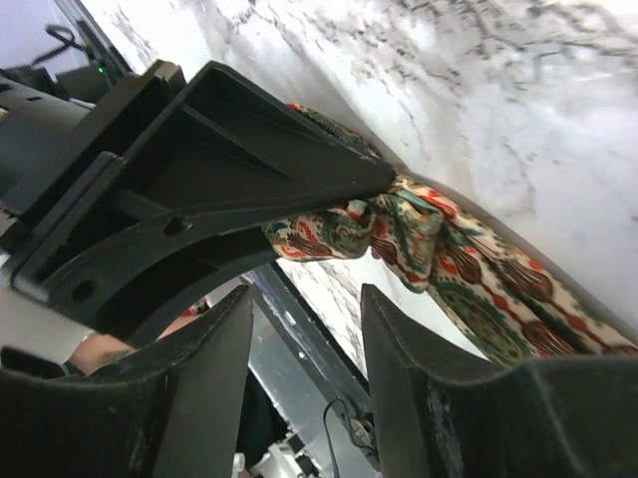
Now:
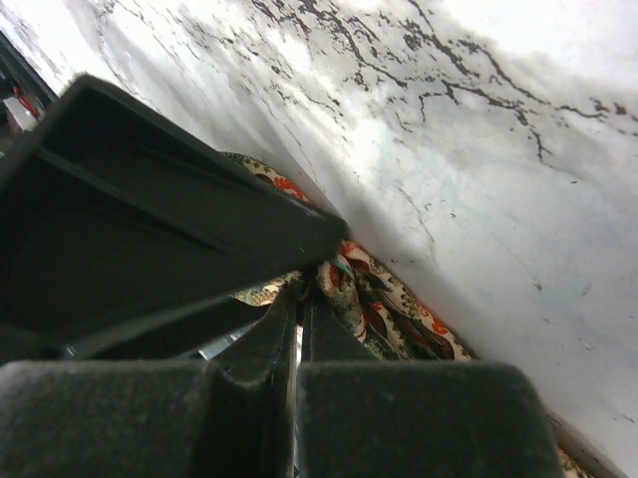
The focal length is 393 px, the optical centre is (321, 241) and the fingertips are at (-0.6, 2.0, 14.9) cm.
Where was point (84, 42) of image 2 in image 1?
[207, 51]
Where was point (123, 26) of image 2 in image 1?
[254, 33]
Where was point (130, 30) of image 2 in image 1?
[260, 35]
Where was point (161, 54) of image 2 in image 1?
[287, 52]
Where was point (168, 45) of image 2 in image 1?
[297, 44]
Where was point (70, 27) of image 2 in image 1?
[196, 40]
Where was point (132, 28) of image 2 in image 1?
[263, 33]
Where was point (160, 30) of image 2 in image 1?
[292, 31]
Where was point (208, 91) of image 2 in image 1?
[327, 79]
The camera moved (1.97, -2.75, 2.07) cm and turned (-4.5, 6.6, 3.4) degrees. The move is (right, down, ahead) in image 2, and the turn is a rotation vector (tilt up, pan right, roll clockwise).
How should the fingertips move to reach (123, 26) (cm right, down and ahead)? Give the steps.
In image 1: (254, 33)
Lens distortion: small
With the camera's turn undone = (254, 33) rotated by (4.5, -6.6, -3.4) degrees = (188, -9)
Parallax in x = 188 - 123 = 65 px
Pixels from centre = 188 - 321 = -133 px
Depth = (focal length × move right - pixels from centre × move ahead) / parallax = (393 × 1.97 - (-133) × 2.07) / 65 = (774.21 - (-275.31)) / 65 = 1049.52 / 65 = 16.1 cm
Right of the camera ≈ -8.2 cm
Down from the camera ≈ -8.9 cm
Offset = (right, down, depth) - fingertips = (-8.2, -8.9, 16.1) - (-0.6, 2.0, 14.9) = (-7.6, -10.9, 1.2) cm
Between the fingers? no
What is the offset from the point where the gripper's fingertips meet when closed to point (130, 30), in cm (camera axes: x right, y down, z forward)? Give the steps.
In image 1: (260, 35)
Lens distortion: small
With the camera's turn undone = (260, 35) rotated by (4.5, -6.6, -3.4) degrees = (194, -7)
Parallax in x = 194 - 130 = 64 px
Pixels from centre = 194 - 321 = -127 px
Depth = (focal length × move right - pixels from centre × move ahead) / parallax = (393 × 1.97 - (-127) × 2.07) / 64 = (774.21 - (-262.89)) / 64 = 1037.1 / 64 = 16.2 cm
Right of the camera ≈ -8.0 cm
Down from the camera ≈ -8.8 cm
Offset = (right, down, depth) - fingertips = (-8.0, -8.8, 16.2) - (-0.6, 2.0, 14.9) = (-7.4, -10.8, 1.3) cm
Between the fingers? no
